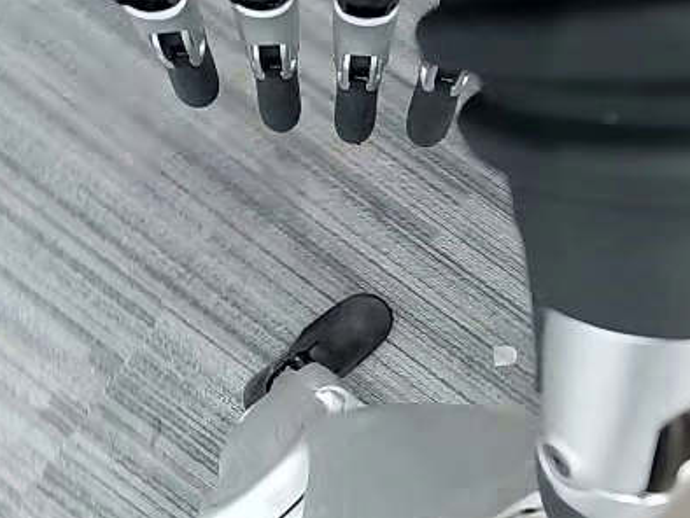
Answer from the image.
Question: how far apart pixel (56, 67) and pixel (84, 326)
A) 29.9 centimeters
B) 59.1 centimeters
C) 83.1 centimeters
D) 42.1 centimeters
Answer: A

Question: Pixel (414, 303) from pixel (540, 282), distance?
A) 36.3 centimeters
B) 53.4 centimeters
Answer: B

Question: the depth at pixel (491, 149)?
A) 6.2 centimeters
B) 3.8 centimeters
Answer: A

